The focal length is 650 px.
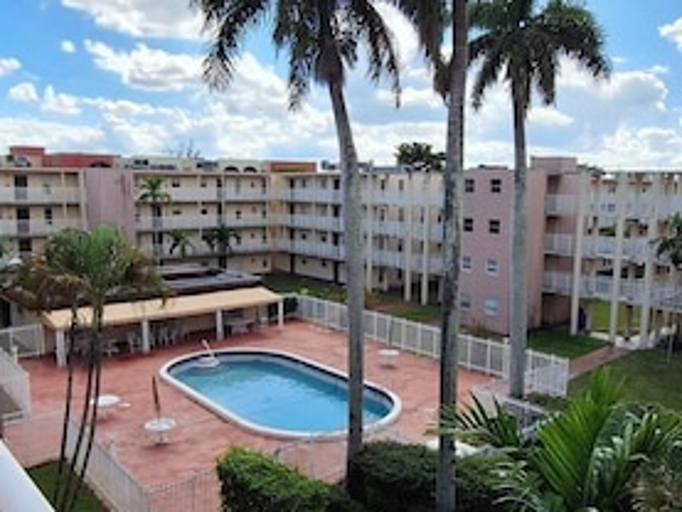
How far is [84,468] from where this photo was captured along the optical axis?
11.3 metres

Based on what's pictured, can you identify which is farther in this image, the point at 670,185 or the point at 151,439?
the point at 670,185

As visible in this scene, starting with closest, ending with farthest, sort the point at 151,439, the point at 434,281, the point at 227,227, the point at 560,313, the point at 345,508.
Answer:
the point at 345,508 → the point at 151,439 → the point at 560,313 → the point at 434,281 → the point at 227,227

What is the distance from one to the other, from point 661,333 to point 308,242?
66.7 feet

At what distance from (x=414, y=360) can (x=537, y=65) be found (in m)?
9.96

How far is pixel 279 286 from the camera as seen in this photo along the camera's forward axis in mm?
35323

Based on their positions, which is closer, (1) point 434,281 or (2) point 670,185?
(2) point 670,185

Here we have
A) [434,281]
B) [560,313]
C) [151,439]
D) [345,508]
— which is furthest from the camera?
[434,281]

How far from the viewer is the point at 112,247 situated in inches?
431

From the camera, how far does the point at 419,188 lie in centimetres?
3024

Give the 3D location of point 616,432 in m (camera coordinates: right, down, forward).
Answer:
(2.08, 1.32, 4.72)

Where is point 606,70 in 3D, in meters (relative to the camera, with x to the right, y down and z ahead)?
(5.93, -4.11, 14.22)

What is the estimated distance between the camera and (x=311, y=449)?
43.7ft

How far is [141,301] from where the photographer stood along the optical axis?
66.1 feet

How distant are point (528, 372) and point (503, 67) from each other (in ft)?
27.2

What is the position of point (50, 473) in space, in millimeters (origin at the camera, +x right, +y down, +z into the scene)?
(-5628, 4261, 12725)

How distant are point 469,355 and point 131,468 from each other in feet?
34.2

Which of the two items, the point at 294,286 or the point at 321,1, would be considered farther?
the point at 294,286

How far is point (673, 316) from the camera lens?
2191cm

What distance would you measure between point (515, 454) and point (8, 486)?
4199mm

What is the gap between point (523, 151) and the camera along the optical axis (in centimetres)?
1577

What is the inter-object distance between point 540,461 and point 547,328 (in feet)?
70.7

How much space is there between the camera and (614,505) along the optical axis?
4.36 metres
